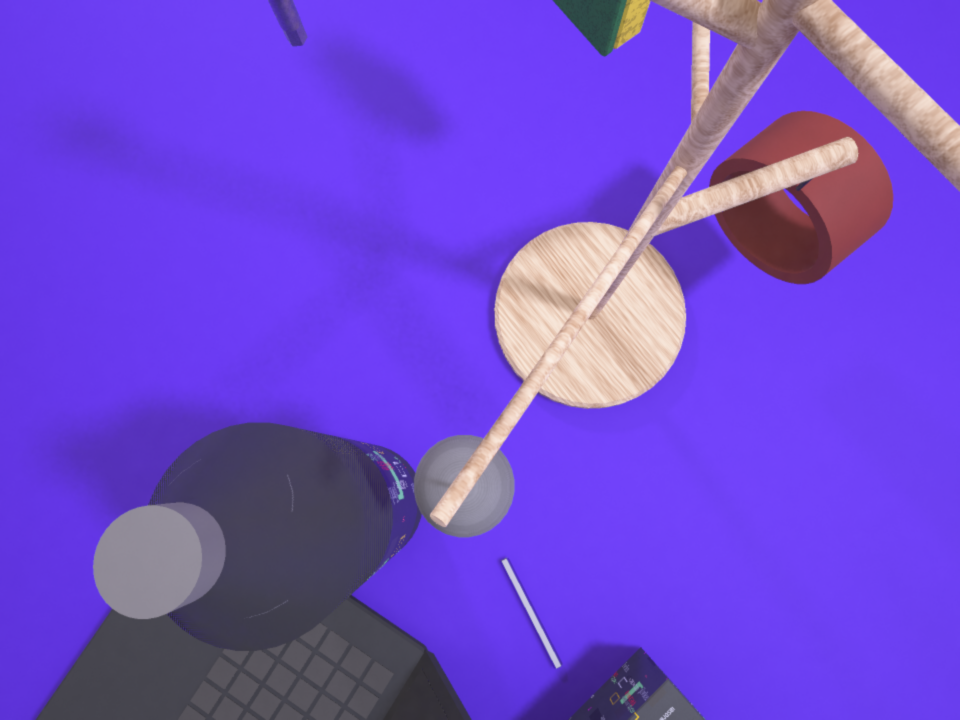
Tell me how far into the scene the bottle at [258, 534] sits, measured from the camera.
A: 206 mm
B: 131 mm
A: 206 mm
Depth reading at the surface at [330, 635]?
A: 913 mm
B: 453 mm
B: 453 mm
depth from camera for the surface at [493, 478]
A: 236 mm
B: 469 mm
A: 236 mm
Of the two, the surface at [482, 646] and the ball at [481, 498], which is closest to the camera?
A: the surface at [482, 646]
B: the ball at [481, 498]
B: the ball at [481, 498]
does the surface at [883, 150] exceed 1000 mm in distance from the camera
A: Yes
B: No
B: No
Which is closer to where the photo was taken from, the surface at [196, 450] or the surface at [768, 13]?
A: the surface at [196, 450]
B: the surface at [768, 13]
B: the surface at [768, 13]
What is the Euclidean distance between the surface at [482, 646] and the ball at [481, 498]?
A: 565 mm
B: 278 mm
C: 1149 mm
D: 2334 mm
B: 278 mm
